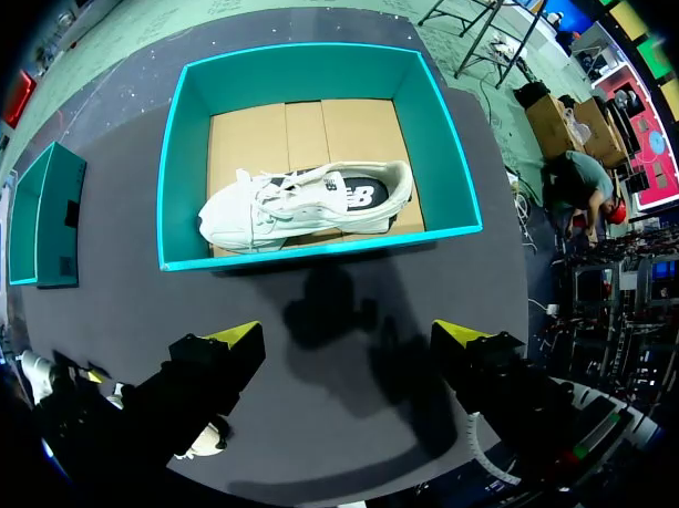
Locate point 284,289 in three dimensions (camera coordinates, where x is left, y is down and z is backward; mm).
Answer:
(83, 54, -344)

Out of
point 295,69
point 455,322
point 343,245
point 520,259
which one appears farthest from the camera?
point 520,259

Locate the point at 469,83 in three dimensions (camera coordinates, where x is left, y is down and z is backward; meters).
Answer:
(-1.083, -1.421, -1.355)

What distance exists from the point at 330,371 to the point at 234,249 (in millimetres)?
237

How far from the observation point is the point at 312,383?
0.34 meters

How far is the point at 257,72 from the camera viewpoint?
0.868 ft

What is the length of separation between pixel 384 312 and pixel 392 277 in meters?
0.06

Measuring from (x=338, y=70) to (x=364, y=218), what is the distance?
255 millimetres

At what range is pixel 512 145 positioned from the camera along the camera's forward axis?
1.36m

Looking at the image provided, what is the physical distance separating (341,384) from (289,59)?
1.694 feet

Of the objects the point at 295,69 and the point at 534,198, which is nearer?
the point at 295,69

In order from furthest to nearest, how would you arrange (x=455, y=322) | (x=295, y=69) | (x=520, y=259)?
(x=520, y=259) → (x=455, y=322) → (x=295, y=69)

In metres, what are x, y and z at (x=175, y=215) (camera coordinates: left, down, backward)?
(0.194, -0.043, -0.226)

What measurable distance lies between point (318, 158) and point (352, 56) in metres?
0.18

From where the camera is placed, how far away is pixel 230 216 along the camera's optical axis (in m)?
0.27

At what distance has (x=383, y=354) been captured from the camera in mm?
358

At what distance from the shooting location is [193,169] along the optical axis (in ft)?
0.91

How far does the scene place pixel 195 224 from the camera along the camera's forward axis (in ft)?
0.93

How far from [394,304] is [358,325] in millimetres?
68

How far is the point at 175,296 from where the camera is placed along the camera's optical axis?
31.7cm

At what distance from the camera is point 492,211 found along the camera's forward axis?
411 mm

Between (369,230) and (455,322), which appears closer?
(369,230)

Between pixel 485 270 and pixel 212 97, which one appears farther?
pixel 485 270
